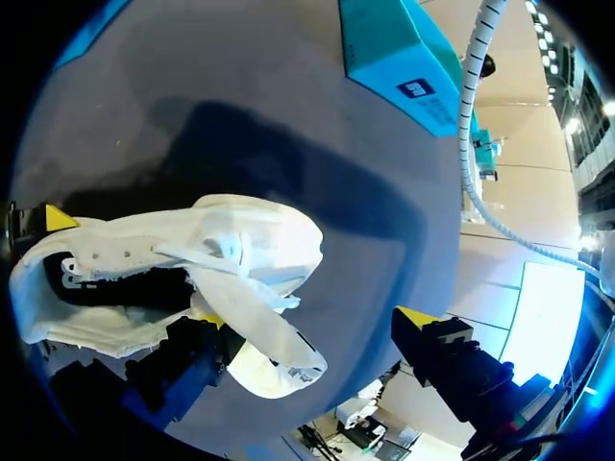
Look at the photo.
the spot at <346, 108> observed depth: 25 cm
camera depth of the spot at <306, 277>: 18 cm
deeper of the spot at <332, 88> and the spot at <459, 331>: the spot at <332, 88>
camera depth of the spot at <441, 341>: 6 cm
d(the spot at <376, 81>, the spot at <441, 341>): 36 cm
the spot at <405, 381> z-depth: 181 cm
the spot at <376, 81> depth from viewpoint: 25 cm
